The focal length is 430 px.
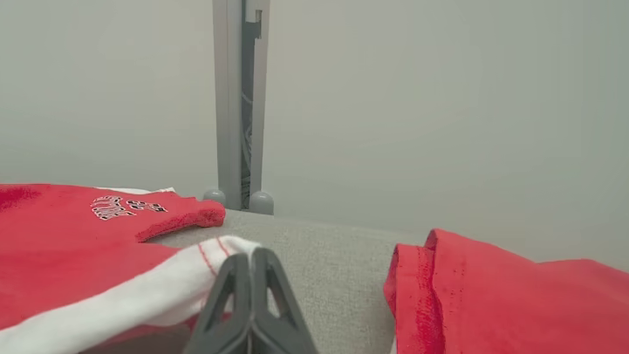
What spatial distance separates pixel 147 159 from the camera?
0.675 meters

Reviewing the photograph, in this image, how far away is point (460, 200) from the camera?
26.50 inches

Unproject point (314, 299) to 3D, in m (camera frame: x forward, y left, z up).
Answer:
(0.271, 0.000, -0.078)

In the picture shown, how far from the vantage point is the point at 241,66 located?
2.036 feet

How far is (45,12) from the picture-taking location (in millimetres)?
591

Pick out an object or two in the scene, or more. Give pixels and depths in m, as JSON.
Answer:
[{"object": "grey metal post", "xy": [237, 35], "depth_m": 0.600}]

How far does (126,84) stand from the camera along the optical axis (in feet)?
2.055

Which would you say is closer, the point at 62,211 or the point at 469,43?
the point at 62,211

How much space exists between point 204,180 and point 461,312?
536mm

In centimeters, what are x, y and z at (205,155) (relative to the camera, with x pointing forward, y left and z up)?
(66.7, 17.2, 3.4)

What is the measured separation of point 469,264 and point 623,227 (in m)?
0.548

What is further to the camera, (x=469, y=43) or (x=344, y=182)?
(x=344, y=182)

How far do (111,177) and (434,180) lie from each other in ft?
1.680

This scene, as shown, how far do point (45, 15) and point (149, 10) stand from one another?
0.160m

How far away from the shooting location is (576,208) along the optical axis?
0.665 meters

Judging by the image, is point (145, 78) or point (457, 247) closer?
point (457, 247)

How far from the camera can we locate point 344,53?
60.0 centimetres

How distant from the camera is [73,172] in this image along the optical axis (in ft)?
2.264
